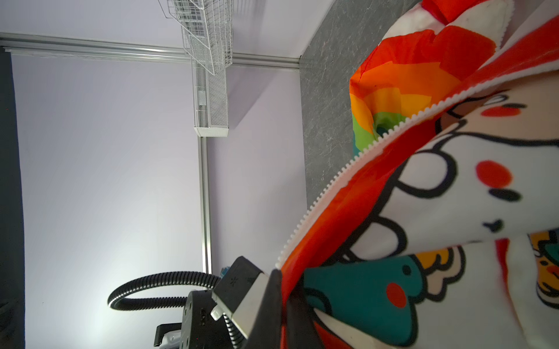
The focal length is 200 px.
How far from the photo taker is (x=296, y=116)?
2.695ft

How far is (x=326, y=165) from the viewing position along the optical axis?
0.59 meters

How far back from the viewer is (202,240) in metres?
0.71

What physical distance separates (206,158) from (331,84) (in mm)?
488

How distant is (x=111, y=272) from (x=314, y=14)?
3.320 feet

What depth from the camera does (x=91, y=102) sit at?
0.67m

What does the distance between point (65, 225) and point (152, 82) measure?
527mm

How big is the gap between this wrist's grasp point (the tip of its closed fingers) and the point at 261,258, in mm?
727

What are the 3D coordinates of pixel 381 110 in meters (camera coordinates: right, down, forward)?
(0.164, -0.090, 0.325)

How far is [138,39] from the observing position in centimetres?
64.8

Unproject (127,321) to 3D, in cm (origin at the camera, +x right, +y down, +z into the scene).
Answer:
(-52.5, 48.4, 66.2)

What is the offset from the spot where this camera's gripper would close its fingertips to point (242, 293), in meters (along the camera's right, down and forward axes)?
(-0.025, 0.024, 0.030)

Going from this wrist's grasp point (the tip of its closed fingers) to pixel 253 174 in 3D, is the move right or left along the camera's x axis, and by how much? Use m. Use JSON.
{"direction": "left", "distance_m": 0.112}

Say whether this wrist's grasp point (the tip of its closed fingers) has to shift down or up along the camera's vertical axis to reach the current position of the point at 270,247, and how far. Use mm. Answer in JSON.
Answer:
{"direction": "down", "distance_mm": 241}

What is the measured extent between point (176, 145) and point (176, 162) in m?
0.06

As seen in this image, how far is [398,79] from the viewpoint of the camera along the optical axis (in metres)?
0.29

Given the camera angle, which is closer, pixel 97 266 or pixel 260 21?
pixel 260 21

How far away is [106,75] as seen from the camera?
0.68 meters

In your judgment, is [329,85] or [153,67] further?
[153,67]

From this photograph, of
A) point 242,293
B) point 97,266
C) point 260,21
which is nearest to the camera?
point 242,293

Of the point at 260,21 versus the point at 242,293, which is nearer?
the point at 242,293

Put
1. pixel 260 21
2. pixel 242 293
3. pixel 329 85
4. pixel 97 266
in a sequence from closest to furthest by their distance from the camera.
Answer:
pixel 242 293 → pixel 329 85 → pixel 260 21 → pixel 97 266

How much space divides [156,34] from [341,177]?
0.80m

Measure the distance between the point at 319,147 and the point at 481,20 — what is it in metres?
0.45

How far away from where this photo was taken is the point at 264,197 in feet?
2.54

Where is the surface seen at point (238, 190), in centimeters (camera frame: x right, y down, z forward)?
(-16.7, 7.9, 75.5)

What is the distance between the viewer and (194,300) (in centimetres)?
20.0
